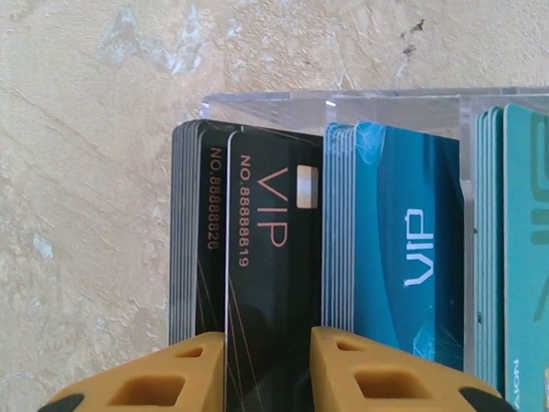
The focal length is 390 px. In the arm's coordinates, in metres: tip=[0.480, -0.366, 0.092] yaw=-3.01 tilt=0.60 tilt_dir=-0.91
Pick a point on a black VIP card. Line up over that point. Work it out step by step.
Black VIP card: at (272, 259)
Where the gripper would land: (266, 344)
Offset right in the picture ~ 0.002 m
Offset up in the picture ~ 0.020 m
Picture right, in the arm's axes = (cos(yaw), sin(yaw)) = (cos(-3.01), sin(-3.01)) = (-0.991, -0.131)
Picture up, in the arm's axes = (-sin(yaw), cos(yaw)) = (0.131, -0.991)
Move = offset right * picture right + offset up * picture up = 0.002 * (-0.991, -0.131) + 0.020 * (0.131, -0.991) = (0.001, -0.020) m
New position = tip + move = (0.480, -0.366) + (0.001, -0.020) = (0.481, -0.386) m
Length of the move = sqrt(0.001**2 + (-0.020)**2) = 0.02002 m
Lined up before moving (within 0.02 m)? 0.02002 >= 0.02, so no
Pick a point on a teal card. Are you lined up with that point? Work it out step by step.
Teal card: at (544, 146)
Where the gripper would land: (266, 344)
Offset right in the picture ~ 0.068 m
Offset up in the picture ~ 0.049 m
Picture right, in the arm's axes = (cos(yaw), sin(yaw)) = (cos(-3.01), sin(-3.01)) = (-0.991, -0.131)
Picture up, in the arm's axes = (-sin(yaw), cos(yaw)) = (0.131, -0.991)
Move = offset right * picture right + offset up * picture up = 0.068 * (-0.991, -0.131) + 0.049 * (0.131, -0.991) = (-0.061, -0.057) m
New position = tip + move = (0.480, -0.366) + (-0.061, -0.057) = (0.419, -0.423) m
Length of the move = sqrt((-0.061)**2 + (-0.057)**2) = 0.083 m
Lined up (within 0.02 m)? 0.083 >= 0.02, so no
